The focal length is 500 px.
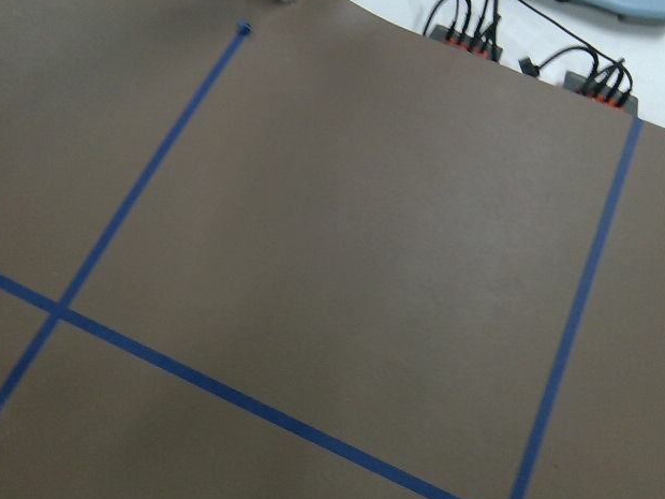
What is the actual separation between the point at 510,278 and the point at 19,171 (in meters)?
0.45

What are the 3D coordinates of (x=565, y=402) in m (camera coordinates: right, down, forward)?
(0.189, 0.124, 0.403)

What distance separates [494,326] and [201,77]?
1.196 feet

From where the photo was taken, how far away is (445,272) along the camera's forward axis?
436 mm

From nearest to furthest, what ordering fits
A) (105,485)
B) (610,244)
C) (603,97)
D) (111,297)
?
1. (105,485)
2. (111,297)
3. (610,244)
4. (603,97)

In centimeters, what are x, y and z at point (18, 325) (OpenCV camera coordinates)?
(-25.8, 6.3, 40.7)

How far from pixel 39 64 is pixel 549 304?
0.54 m

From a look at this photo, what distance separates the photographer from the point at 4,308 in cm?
41.1

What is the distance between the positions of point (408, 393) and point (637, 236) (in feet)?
0.85

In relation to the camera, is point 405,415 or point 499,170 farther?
point 499,170

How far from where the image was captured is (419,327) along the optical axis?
41.9cm

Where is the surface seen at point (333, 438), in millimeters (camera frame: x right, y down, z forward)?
(0, 147, 388)

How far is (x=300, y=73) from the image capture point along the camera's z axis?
498 mm

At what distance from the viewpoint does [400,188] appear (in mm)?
461

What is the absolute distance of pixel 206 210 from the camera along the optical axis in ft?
1.46

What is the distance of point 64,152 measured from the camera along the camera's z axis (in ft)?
1.51

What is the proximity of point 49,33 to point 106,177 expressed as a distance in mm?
183

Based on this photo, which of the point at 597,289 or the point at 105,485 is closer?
the point at 105,485

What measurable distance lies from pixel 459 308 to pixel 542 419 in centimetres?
10.7

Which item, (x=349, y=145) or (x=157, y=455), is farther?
(x=349, y=145)

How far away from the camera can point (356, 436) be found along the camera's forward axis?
38.9cm

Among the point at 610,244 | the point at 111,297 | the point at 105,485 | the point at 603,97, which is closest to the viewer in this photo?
the point at 105,485

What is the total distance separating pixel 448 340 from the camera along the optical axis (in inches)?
16.38
